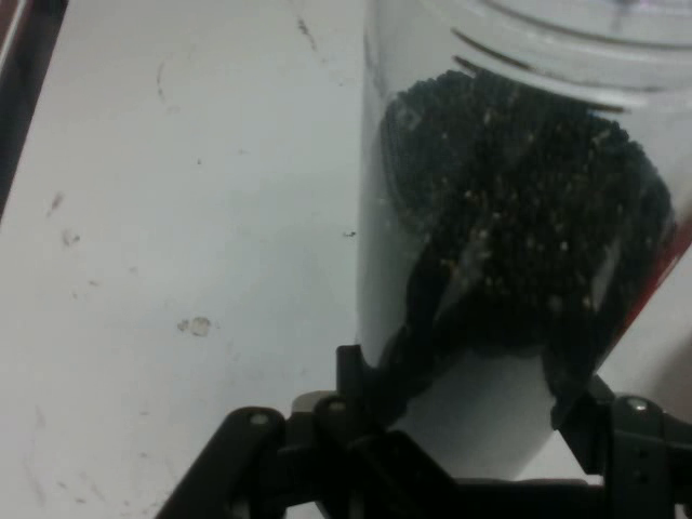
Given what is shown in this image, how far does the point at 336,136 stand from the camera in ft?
1.418

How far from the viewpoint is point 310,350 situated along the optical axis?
14.00 inches

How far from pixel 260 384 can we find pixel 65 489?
0.375 ft

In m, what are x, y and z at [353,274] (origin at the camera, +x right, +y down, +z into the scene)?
(0.004, 0.009, 0.375)

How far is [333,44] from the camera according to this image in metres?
0.479

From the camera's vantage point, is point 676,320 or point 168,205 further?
point 168,205

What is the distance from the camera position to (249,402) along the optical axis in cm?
34.8

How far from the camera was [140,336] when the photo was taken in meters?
0.384

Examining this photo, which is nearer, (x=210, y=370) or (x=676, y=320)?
(x=676, y=320)

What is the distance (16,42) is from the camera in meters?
0.714

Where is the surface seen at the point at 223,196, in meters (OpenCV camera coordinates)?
(-0.080, -0.041, 0.426)

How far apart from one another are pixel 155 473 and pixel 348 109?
256mm

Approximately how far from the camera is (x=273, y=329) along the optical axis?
0.368m

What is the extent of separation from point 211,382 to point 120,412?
0.053 meters

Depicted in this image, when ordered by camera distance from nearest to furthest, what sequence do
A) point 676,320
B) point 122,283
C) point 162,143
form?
point 676,320 → point 122,283 → point 162,143

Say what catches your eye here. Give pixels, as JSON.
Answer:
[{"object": "grains", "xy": [519, 216]}, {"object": "jar", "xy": [433, 162]}]

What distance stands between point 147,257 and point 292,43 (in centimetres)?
19.6

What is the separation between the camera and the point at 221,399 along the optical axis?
1.156 feet
